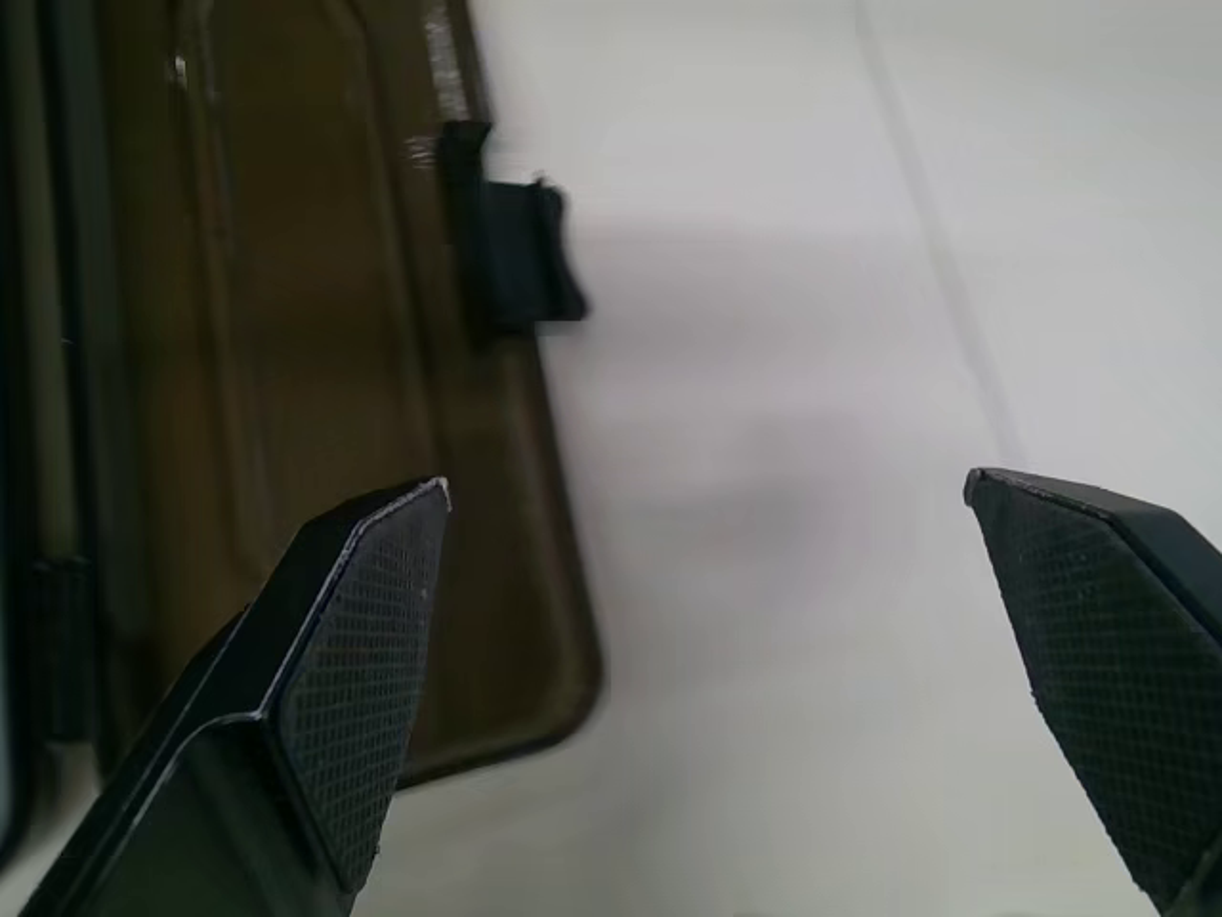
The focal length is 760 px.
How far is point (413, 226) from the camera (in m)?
0.16
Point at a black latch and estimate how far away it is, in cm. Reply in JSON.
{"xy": [520, 285], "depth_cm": 16.7}
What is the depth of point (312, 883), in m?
0.07
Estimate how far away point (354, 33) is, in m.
0.17
